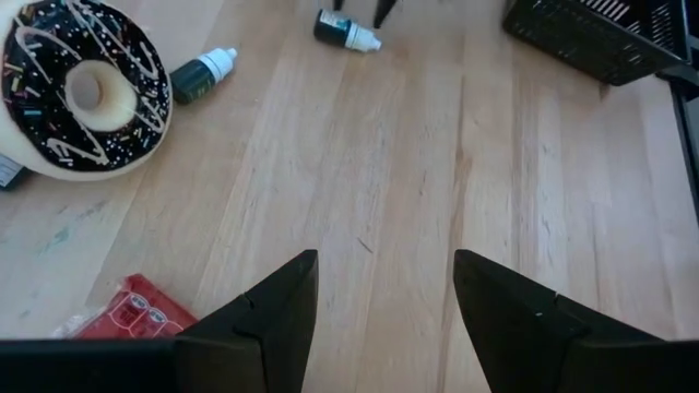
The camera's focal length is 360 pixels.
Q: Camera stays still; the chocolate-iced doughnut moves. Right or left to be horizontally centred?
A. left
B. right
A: B
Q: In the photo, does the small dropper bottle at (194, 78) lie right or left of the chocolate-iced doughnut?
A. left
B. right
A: B
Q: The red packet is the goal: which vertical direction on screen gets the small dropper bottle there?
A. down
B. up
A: A
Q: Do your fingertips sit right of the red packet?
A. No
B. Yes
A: B
